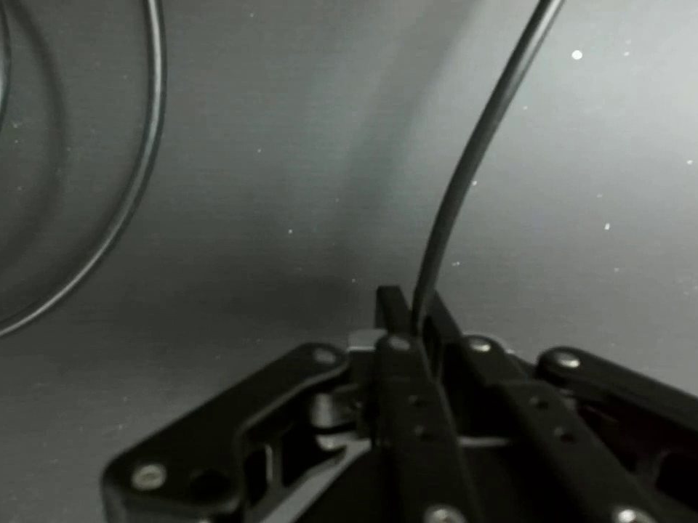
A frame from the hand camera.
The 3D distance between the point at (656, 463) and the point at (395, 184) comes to 11.4 centimetres.
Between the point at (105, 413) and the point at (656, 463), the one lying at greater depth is the point at (105, 413).
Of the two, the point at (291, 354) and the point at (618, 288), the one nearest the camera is the point at (291, 354).
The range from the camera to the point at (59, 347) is 19.7 centimetres.
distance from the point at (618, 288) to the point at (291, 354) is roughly 13.6 centimetres
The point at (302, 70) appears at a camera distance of 17.9 centimetres.
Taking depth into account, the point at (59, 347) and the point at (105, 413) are 3.2 centimetres apart.
